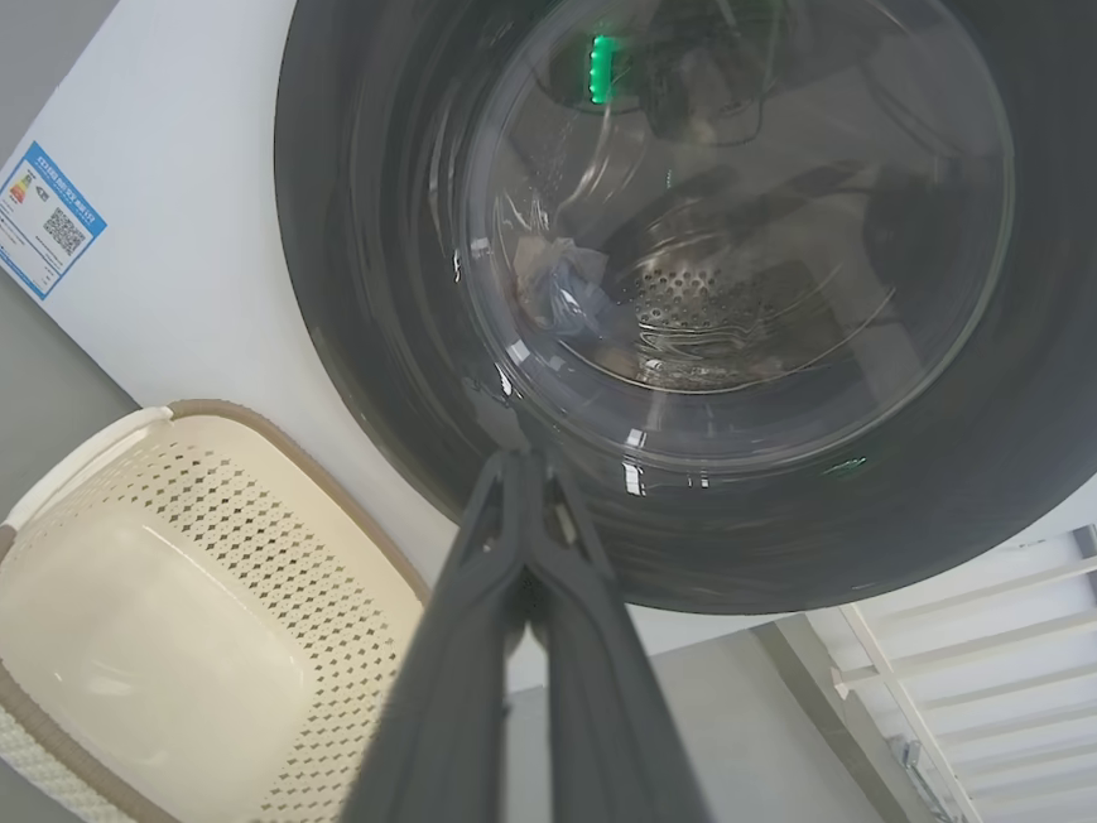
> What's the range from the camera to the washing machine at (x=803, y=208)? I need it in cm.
36.5 centimeters.
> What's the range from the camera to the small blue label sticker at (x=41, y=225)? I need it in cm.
45.9 centimeters.
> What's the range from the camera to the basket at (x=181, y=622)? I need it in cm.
48.6 centimeters.
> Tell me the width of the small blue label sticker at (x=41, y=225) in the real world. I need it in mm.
I'd put it at 77 millimeters.
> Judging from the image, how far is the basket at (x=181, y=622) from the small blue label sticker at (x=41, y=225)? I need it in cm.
It's about 32.9 centimeters.
